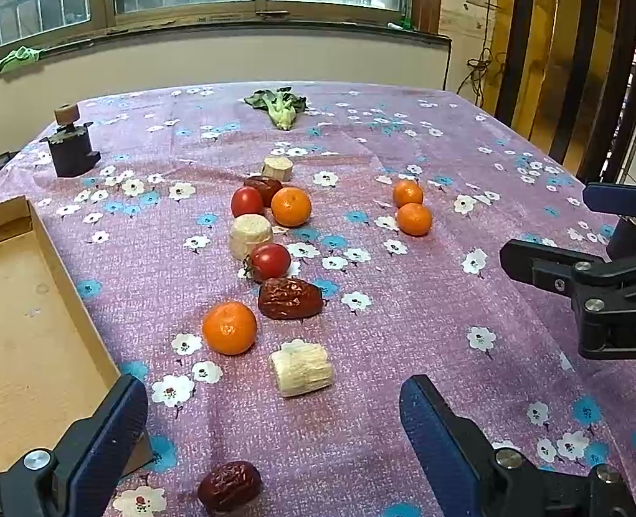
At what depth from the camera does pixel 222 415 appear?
199mm

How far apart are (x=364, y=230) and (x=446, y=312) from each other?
11.4 cm

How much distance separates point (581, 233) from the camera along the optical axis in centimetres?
40.8

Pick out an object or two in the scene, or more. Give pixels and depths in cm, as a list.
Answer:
- larger date (288,298): 25.5 cm
- small dried red date (228,484): 15.4 cm
- tomato (269,260): 27.7 cm

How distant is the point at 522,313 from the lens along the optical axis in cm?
27.0

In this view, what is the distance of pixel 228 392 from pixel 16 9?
74.90 inches

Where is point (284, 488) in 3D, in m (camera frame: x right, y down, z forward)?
(-0.014, 0.116, 0.170)

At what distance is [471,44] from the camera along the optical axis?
55.09 inches

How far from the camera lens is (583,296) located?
109mm

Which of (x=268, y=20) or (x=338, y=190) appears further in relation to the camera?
(x=268, y=20)

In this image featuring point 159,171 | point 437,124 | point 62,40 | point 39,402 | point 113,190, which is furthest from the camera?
point 62,40

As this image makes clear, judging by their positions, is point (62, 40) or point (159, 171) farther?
point (62, 40)

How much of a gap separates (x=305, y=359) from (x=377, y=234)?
175 millimetres

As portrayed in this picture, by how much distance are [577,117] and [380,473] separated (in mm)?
1739

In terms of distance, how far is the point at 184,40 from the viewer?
1.19 metres

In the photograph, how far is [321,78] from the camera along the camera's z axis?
1.39m

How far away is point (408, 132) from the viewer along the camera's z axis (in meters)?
0.59

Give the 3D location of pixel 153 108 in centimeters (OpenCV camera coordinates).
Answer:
(-30.2, -28.9, 64.0)
